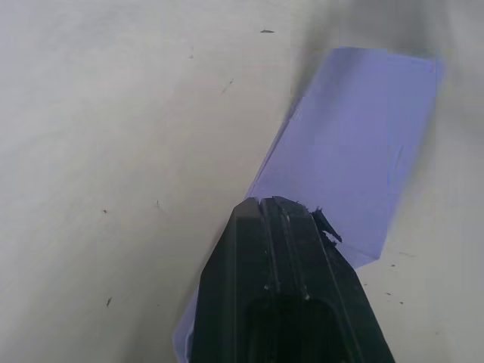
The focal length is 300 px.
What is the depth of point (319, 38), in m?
0.160
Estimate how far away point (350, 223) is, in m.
0.091
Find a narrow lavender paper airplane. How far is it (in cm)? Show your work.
Position in the image: (340, 158)
Edges: (293, 111), (409, 171)
Span in the image = sqrt((409 - 293)^2 + (171 - 111)^2) = 131 px
True span: about 5.0 cm
Depth = focal length * true span / span in the image = 300 * 5.0 / 131 = 11.5 cm
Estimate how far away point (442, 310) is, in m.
0.098
